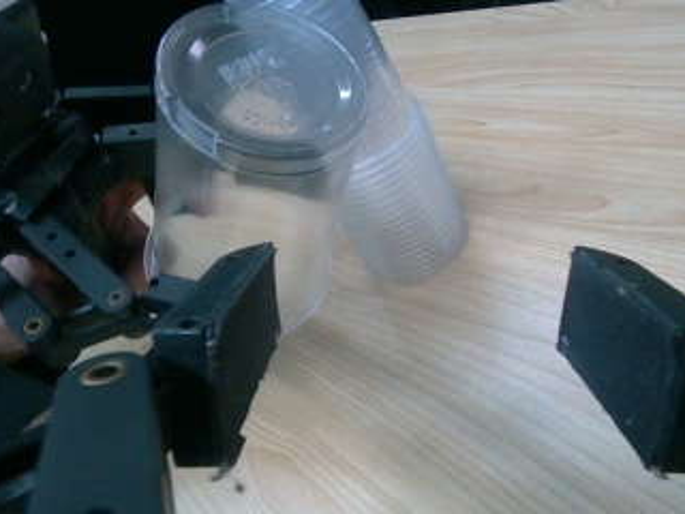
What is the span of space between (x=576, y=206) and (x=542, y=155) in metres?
0.058

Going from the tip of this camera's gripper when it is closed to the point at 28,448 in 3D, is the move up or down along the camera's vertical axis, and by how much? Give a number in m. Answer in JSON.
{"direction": "down", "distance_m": 0.018}

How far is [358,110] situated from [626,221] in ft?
0.652

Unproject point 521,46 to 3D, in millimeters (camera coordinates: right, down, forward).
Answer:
(164, -193, 413)

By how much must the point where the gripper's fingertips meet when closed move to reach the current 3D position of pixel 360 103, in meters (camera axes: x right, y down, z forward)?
(-0.012, -0.045, 0.005)

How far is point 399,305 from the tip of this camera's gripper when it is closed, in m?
0.167

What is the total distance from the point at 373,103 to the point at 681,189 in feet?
0.579

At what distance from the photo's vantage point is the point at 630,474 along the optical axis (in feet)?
0.558

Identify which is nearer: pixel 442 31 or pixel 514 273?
pixel 514 273

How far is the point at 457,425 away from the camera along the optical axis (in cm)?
21.4

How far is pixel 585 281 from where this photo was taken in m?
0.090

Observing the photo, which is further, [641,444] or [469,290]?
[469,290]

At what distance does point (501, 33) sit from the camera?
1.455ft

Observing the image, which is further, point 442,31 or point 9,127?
point 442,31

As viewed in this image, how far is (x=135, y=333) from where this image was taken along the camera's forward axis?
153 mm

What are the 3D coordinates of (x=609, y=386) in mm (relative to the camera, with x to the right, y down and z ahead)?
(50, 24, 83)

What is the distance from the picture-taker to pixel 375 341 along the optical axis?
0.267 metres

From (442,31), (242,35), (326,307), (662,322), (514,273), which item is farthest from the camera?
(442,31)

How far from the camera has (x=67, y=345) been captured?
0.144 meters

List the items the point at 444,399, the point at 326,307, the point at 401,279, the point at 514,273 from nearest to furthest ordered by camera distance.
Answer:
the point at 444,399 → the point at 514,273 → the point at 401,279 → the point at 326,307

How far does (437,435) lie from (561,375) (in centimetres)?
6.4

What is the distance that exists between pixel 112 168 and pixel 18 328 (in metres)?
0.071

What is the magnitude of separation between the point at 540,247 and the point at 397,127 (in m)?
0.110

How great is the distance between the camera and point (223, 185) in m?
0.114

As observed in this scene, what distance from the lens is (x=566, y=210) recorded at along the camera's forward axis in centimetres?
26.6

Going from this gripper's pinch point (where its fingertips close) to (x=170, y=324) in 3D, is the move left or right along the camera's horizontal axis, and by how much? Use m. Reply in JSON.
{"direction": "left", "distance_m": 0.042}

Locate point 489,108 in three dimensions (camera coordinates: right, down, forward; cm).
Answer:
(12.0, -12.1, 37.1)
